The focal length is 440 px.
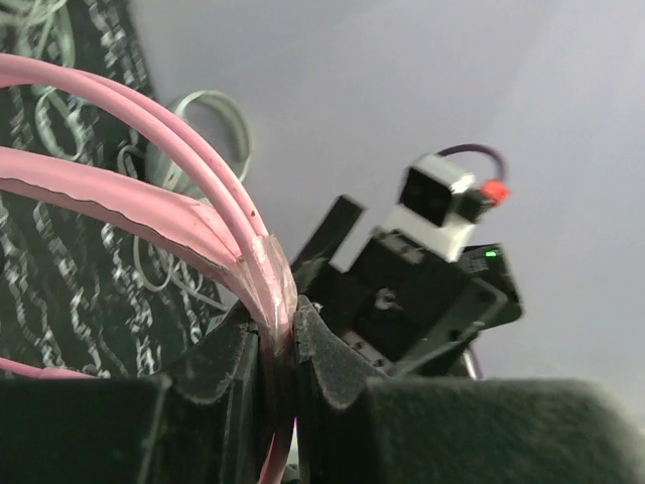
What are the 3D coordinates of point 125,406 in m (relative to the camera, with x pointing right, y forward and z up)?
(-0.015, 0.031, -0.012)

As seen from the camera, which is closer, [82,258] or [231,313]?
[231,313]

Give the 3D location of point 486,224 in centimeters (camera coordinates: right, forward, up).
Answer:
(26.8, 74.3, 2.9)

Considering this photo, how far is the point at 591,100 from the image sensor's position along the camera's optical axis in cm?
68.7

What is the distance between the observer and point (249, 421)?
0.078 m

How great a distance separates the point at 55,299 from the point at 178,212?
0.422 meters

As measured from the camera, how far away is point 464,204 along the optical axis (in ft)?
1.053

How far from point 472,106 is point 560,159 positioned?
15.9 centimetres

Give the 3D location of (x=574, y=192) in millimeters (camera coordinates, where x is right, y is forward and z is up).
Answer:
(391, 712, 78)

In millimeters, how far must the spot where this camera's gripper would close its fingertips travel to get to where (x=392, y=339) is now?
198

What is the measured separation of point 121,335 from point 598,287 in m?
0.723

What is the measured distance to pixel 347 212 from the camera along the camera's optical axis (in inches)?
13.18

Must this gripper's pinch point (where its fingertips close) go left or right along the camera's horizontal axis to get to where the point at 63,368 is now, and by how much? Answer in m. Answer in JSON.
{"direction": "left", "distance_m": 0.256}

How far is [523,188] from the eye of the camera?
2.378 ft

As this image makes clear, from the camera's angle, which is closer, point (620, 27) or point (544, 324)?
point (620, 27)

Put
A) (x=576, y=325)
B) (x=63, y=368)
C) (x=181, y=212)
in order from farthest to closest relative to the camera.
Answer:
(x=576, y=325) > (x=63, y=368) > (x=181, y=212)

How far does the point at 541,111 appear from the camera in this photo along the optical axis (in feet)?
2.306

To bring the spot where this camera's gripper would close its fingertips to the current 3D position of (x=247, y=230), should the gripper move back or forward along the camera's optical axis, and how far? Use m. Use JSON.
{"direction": "back", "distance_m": 0.037}

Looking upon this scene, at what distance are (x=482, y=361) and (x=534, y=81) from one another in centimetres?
46.6

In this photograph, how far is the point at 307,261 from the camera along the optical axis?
312mm

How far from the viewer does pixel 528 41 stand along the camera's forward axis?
690 millimetres

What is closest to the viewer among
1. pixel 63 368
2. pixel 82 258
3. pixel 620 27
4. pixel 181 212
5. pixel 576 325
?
pixel 181 212

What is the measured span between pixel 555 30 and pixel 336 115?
0.349m

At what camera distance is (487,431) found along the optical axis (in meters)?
0.032

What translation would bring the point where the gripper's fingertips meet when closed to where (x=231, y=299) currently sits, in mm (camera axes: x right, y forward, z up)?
(-163, 689, -94)

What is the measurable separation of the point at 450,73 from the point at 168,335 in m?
0.603
